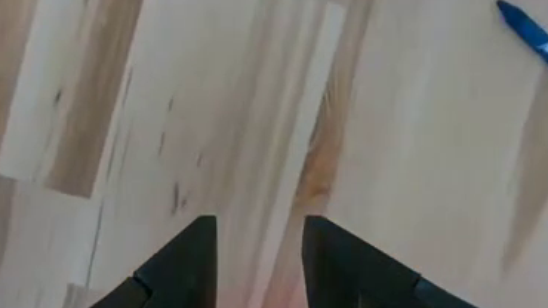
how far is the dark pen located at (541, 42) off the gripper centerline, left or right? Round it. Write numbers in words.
right five inches
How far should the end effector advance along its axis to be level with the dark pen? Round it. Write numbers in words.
five inches
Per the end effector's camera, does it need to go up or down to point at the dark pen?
up
